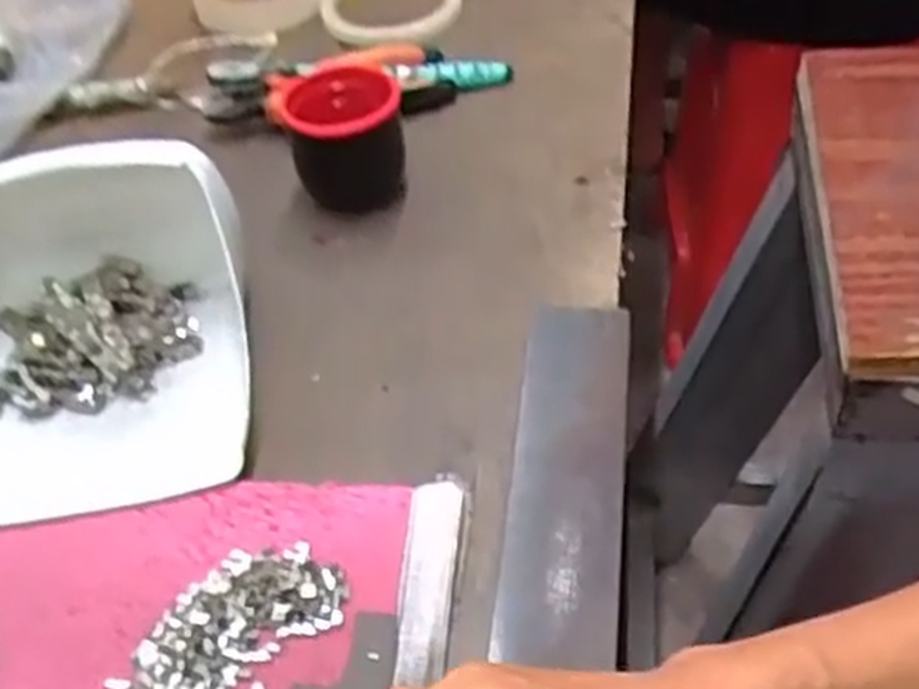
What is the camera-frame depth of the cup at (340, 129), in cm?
62.1
